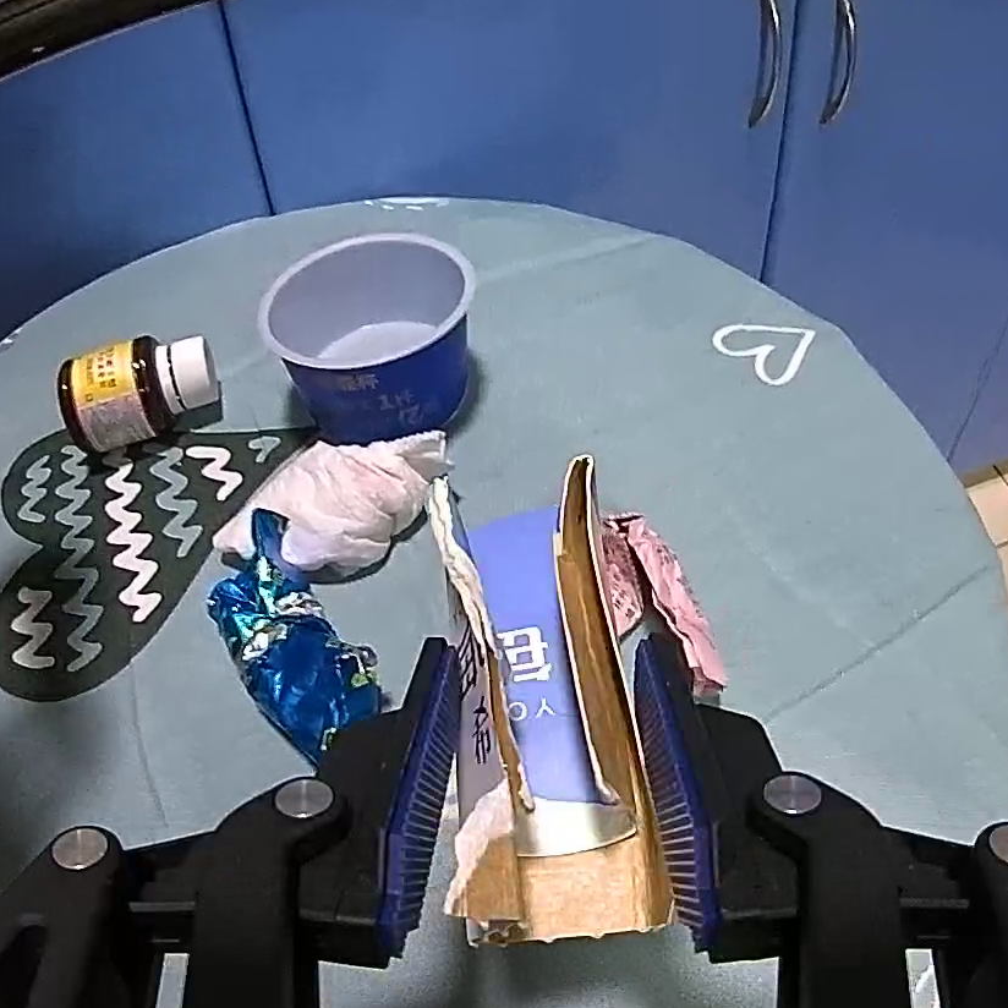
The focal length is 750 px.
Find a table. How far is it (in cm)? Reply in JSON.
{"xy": [853, 565], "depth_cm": 25.0}
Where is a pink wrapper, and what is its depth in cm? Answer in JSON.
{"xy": [669, 602], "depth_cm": 22.0}
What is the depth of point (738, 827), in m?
0.073
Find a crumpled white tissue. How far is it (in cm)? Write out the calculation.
Location: (350, 510)
Edges: (325, 442), (338, 578)
Size in pixels = sqrt((338 - 325)^2 + (578 - 442)^2) = 137 px
Real size: about 4.8 cm
Distance from the camera = focal length * real size / size in pixels = 750 * 4.8 / 137 = 26.3 cm
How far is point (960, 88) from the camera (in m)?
0.500
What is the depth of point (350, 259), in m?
0.305
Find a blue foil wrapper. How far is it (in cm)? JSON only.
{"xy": [291, 657], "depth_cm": 20.7}
